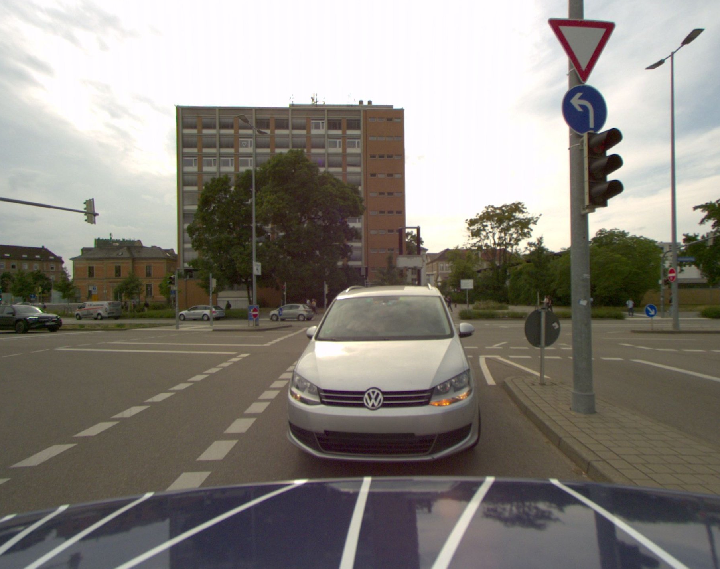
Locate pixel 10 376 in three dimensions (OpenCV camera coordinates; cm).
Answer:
(-831, 219, 877)

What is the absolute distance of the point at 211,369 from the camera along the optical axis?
8792 mm

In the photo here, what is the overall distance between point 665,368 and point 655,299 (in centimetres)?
4918

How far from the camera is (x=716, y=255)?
122 feet

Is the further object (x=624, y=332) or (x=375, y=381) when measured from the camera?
(x=624, y=332)

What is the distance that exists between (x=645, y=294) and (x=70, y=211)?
57450 millimetres

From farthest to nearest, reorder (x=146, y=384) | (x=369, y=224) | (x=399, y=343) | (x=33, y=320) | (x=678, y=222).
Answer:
1. (x=369, y=224)
2. (x=33, y=320)
3. (x=678, y=222)
4. (x=146, y=384)
5. (x=399, y=343)

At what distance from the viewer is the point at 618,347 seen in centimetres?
1102

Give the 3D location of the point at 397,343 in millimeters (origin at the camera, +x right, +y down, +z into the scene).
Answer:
(518, 824, 5014)

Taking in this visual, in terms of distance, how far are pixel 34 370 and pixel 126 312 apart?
124 ft

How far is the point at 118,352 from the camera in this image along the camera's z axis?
39.0ft

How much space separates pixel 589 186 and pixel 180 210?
75645 millimetres

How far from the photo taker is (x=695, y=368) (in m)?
7.87

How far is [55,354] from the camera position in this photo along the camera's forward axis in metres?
12.0

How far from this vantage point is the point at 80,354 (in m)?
11.7

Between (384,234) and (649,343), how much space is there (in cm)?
5936

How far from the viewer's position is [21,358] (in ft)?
36.9

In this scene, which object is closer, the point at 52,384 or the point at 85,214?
the point at 52,384

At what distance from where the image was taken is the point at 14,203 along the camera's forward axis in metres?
14.0

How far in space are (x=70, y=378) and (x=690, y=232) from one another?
5272 centimetres

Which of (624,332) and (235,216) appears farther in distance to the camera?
(235,216)

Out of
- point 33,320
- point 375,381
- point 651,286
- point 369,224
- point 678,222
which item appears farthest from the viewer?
point 369,224

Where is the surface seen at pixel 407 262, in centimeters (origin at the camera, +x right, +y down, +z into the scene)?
(628, -283, 4820)
